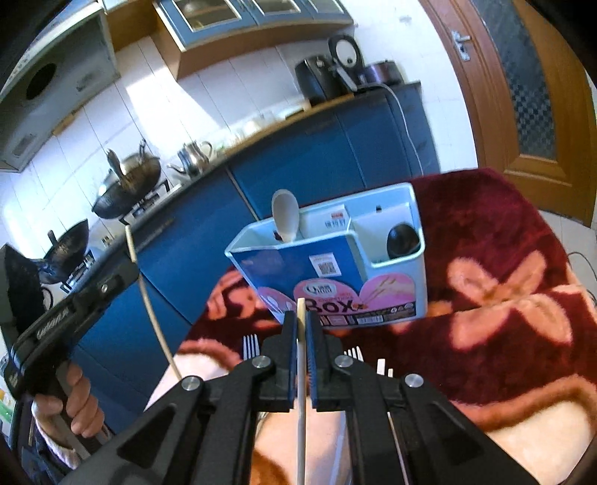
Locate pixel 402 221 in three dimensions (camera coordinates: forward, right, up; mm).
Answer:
(199, 97, 36)

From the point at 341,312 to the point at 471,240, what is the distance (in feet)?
0.63

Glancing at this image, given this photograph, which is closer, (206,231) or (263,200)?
(206,231)

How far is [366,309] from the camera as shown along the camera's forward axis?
205 millimetres

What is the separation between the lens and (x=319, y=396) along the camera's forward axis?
2.46 inches

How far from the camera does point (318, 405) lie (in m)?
0.06

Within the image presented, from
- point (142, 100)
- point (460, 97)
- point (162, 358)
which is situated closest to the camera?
point (162, 358)

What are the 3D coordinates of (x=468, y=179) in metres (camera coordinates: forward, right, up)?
(0.320, 0.315, 0.148)

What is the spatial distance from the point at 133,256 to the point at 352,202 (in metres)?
0.21

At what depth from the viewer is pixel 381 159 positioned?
3.007 feet

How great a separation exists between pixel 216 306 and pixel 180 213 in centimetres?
31.9

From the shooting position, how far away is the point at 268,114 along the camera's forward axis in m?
0.92

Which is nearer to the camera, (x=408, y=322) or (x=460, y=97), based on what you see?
(x=408, y=322)

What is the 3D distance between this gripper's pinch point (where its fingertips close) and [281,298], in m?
0.10

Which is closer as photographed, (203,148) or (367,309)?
(367,309)

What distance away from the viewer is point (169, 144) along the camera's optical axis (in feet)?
2.83

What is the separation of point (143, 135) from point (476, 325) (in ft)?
4.14

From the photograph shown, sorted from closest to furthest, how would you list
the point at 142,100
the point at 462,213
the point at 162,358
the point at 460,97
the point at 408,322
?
the point at 408,322 < the point at 462,213 < the point at 162,358 < the point at 142,100 < the point at 460,97

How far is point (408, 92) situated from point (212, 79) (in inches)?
41.63

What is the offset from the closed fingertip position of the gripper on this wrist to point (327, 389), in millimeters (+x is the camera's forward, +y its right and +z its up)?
(-64, 8, -6)

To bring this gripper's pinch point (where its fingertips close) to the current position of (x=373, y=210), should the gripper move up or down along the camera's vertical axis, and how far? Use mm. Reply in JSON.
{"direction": "up", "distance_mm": 83}

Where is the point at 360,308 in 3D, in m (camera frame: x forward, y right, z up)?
(0.205, 0.057, -0.046)

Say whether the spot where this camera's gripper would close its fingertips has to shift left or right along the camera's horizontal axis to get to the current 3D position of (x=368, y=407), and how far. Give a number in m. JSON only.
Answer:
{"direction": "right", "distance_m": 0.018}

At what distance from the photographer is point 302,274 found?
0.640ft

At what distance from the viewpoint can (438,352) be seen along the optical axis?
160mm

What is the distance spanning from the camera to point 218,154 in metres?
0.94

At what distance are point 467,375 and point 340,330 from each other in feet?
0.46
